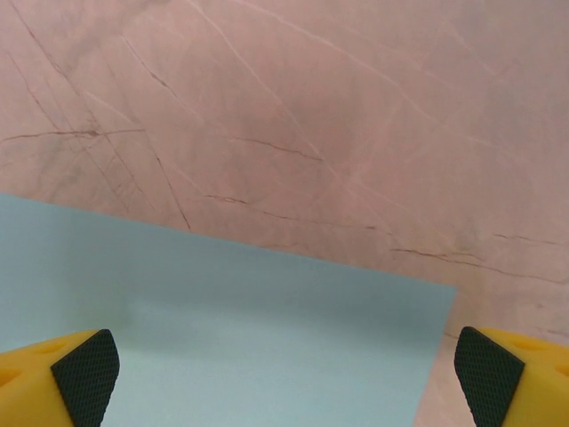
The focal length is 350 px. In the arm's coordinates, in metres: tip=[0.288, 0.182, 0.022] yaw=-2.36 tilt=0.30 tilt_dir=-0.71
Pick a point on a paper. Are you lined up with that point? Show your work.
Paper: at (237, 335)
Going straight down, the gripper lands at: (286, 328)
Error right in the picture ≈ -0.015 m
Error up in the picture ≈ -0.002 m
Picture right, in the arm's axes = (cos(yaw), sin(yaw)) = (cos(-2.36), sin(-2.36)) = (-0.710, -0.704)
Picture up, in the arm's axes = (-sin(yaw), cos(yaw)) = (0.704, -0.710)
Move = error right × picture right + error up × picture up = -0.015 × (-0.710, -0.704) + (-0.002) × (0.704, -0.710) = (0.009, 0.012) m
Target = tip + move = (0.288, 0.182) + (0.009, 0.012) = (0.297, 0.194) m
Length of the move = √(0.009² + 0.012²) = 0.015 m
Lined up (within 0.02 m)? 0.015 < 0.02, so yes
